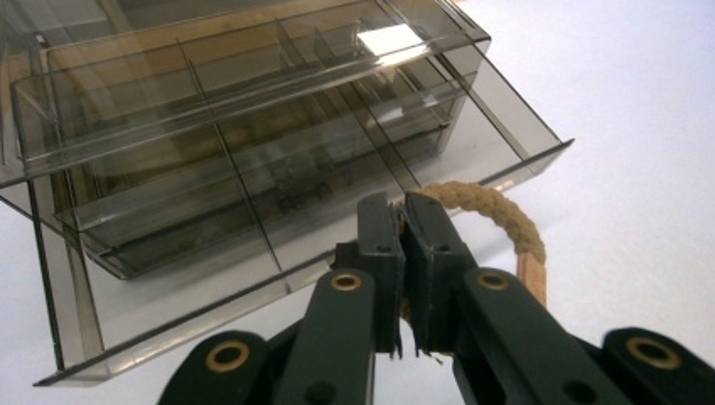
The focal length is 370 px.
The distance from the camera to the point at (316, 183) is 24 cm.
The segment joining the point at (412, 311) and the point at (688, 102) has a length of 42 cm.
The depth of the point at (688, 102) is 35 cm.
